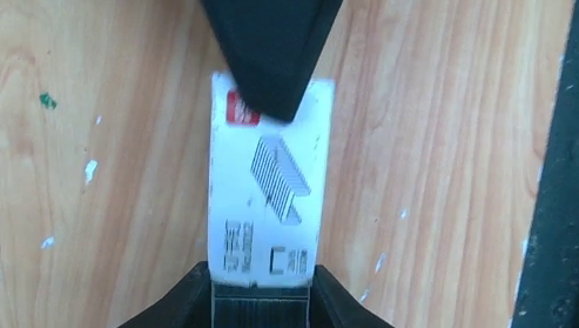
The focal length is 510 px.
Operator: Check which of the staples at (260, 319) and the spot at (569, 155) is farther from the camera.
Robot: the spot at (569, 155)
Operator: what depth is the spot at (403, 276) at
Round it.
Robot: 16 centimeters
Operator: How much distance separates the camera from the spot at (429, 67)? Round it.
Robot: 16 centimeters
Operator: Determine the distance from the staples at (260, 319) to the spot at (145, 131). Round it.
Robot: 7 centimeters
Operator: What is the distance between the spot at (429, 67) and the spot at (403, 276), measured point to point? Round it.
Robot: 6 centimeters
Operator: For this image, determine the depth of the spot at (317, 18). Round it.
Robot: 11 centimeters
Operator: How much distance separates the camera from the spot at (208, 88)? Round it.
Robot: 16 centimeters
